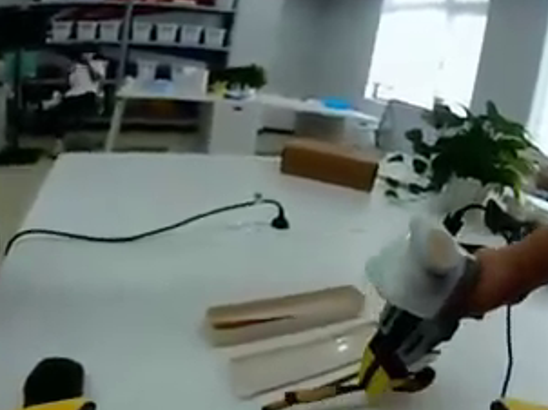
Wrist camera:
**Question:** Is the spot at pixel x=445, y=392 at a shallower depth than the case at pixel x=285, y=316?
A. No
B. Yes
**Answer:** B.

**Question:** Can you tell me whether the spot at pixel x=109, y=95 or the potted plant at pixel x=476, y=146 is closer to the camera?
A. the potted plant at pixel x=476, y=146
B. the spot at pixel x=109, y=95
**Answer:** A.

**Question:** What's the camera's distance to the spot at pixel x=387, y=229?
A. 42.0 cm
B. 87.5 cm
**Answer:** B.

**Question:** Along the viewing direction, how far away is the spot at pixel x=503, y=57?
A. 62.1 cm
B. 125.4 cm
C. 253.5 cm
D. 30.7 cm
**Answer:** C.

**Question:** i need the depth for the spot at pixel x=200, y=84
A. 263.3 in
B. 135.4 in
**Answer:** B.

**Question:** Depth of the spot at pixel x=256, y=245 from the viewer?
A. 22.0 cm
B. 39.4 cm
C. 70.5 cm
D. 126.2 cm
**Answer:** C.

